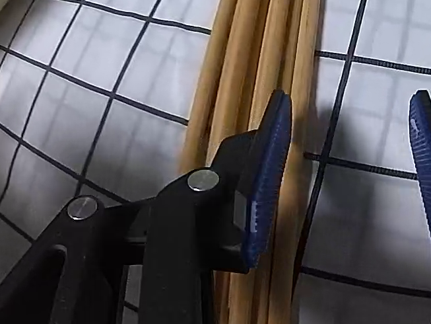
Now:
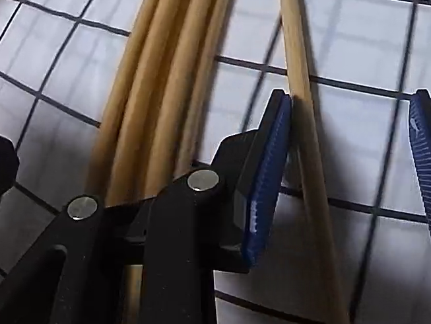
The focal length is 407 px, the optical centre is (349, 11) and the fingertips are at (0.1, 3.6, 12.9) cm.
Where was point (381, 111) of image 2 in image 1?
out of view
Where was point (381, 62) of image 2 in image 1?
out of view
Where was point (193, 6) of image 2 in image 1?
[274, 1]
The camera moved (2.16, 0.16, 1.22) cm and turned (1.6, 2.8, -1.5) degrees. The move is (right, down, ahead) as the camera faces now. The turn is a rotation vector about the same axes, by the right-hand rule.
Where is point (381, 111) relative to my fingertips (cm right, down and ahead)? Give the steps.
Match in image 1: out of view, so can't triangulate
Depth: about 13.0 cm
Right of the camera = (x - centre x) * depth / focal length = (381 - 349) * 13.0 / 407 = 1.0 cm
Down from the camera = (y - centre y) * depth / focal length = (111 - 11) * 13.0 / 407 = 3.2 cm
From the fingertips = (right, down, depth) - fingertips = (1.0, 3.2, 13.0) - (0.1, 3.6, 12.9) = (0.9, -0.4, 0.1) cm
Would closing now pinch that exact spot? yes
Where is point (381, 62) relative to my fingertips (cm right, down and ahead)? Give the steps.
Match in image 1: out of view, so can't triangulate
Depth: about 14.0 cm
Right of the camera = (x - centre x) * depth / focal length = (381 - 349) * 14.0 / 407 = 1.1 cm
Down from the camera = (y - centre y) * depth / focal length = (62 - 11) * 14.0 / 407 = 1.8 cm
From the fingertips = (right, down, depth) - fingertips = (1.1, 1.8, 14.0) - (0.1, 3.6, 12.9) = (1.0, -1.8, 1.1) cm
Would closing now pinch that exact spot? no
